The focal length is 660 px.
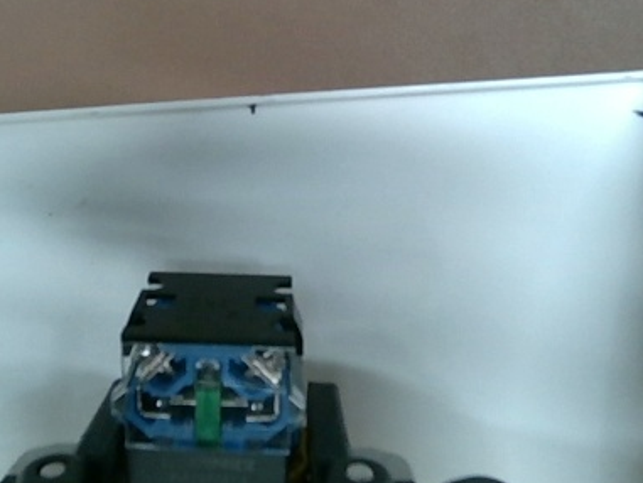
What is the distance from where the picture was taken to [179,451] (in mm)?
136

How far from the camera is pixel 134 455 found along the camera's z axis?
0.445ft

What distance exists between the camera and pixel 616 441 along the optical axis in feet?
0.599

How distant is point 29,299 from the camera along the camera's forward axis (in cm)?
17.8

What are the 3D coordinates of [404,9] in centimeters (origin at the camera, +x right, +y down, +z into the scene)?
(4.5, -12.6, 34.9)

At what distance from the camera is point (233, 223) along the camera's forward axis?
16.9 centimetres

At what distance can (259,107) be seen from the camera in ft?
0.517

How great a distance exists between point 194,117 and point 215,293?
44 millimetres

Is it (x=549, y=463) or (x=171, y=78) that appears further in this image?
(x=171, y=78)

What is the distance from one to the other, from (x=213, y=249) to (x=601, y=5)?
272 millimetres

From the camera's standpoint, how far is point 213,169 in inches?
6.46

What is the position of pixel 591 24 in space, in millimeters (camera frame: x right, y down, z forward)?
(141, -114, 343)

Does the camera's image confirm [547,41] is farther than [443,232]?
Yes

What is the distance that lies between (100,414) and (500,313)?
0.102 metres

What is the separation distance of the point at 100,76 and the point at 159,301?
0.264 m

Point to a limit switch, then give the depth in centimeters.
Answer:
[210,423], 13.6 centimeters

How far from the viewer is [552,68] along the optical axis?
0.350 metres
